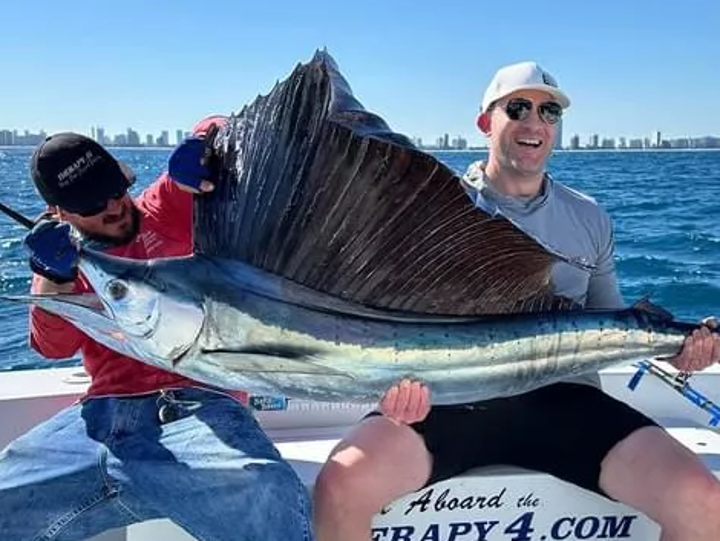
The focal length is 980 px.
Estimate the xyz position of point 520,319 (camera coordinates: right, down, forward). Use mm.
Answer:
(311, 95, 1874)

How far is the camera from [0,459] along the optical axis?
6.24 feet

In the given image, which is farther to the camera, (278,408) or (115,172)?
(278,408)

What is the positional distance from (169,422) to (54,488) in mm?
255

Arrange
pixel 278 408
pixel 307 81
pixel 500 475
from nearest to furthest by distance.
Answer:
pixel 307 81 → pixel 500 475 → pixel 278 408

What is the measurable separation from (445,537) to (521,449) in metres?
0.25

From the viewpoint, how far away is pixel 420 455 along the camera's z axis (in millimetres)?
2012

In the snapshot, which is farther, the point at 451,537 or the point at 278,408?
the point at 278,408

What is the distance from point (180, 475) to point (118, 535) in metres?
0.79

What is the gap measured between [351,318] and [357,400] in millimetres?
150

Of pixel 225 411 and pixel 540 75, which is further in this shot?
pixel 540 75

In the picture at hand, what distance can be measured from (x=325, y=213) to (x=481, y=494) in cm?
72

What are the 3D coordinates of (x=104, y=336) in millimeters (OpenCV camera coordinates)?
(-418, 110, 1644)

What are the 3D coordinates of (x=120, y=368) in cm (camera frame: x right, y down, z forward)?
(-50, 21, 210)

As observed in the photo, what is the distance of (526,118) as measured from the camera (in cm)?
236

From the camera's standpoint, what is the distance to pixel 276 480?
172 centimetres

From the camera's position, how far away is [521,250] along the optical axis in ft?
6.25

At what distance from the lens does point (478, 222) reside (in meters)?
1.86

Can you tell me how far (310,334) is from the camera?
5.66 feet

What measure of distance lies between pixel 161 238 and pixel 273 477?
643 mm

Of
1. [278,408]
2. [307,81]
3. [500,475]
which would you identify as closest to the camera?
[307,81]

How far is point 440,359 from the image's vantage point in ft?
5.88

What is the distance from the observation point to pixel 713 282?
358 inches
